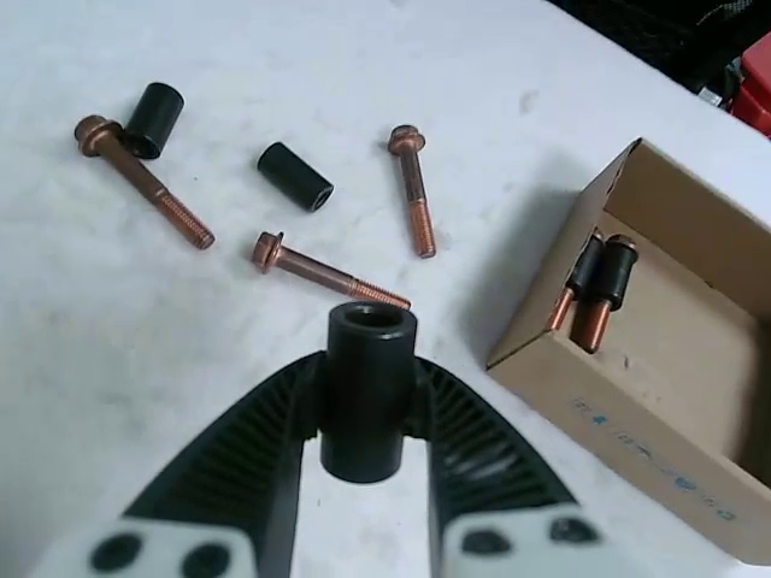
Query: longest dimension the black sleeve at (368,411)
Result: 42 mm
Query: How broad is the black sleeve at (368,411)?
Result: 20 mm
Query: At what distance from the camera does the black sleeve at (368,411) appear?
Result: 119 mm
